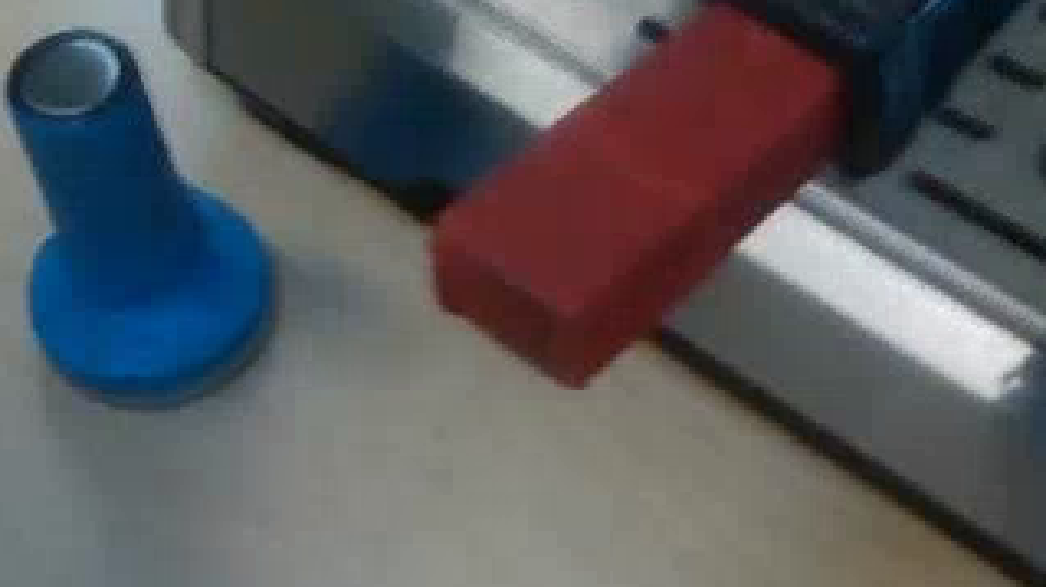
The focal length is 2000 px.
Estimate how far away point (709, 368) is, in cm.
40.0
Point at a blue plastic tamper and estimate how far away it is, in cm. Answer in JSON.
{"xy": [136, 234], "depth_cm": 38.5}
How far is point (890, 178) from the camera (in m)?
0.348
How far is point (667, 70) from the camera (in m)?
0.228
